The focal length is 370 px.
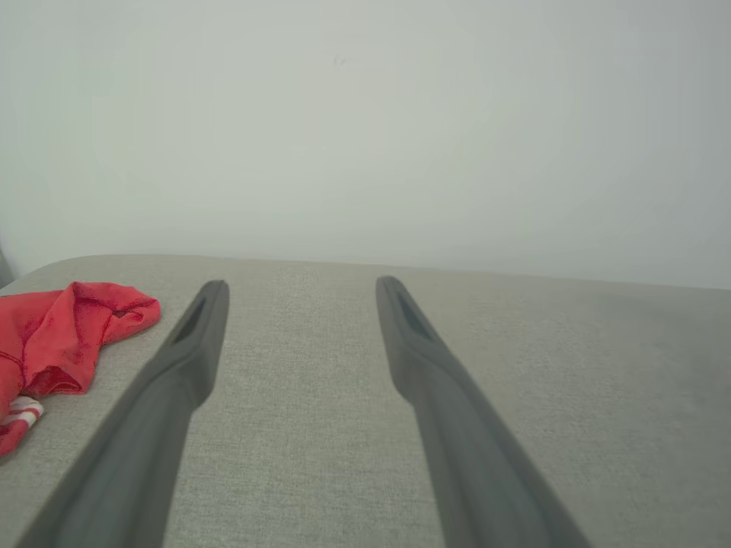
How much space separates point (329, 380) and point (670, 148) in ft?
2.293

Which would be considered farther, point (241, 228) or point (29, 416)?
point (241, 228)

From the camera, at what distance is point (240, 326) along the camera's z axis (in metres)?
0.342

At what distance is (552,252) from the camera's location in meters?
0.717

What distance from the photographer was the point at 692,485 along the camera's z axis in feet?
0.831

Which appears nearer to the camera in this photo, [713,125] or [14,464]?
[14,464]

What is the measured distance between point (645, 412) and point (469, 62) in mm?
501

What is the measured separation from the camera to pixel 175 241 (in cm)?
66.0

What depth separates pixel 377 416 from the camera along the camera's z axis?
27.0 centimetres

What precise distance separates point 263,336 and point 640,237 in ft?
2.331

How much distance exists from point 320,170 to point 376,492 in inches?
19.88

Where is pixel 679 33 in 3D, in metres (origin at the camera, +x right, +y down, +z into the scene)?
(0.468, -0.359, 0.570)

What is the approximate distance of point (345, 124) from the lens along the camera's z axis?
58.9cm

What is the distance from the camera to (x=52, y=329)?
0.858ft

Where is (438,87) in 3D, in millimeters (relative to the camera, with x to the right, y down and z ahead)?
(112, -288, 577)

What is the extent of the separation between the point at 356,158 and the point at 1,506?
22.60 inches

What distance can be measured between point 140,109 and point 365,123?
0.366 meters

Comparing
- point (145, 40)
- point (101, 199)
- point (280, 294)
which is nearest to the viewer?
point (280, 294)

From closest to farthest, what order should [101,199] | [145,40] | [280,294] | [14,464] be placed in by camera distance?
[14,464] → [280,294] → [145,40] → [101,199]

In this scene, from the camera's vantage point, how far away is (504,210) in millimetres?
674

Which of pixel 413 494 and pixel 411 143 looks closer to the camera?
pixel 413 494

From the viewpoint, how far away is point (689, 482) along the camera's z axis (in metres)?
0.255

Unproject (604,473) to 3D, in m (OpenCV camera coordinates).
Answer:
(0.152, 0.127, 0.254)
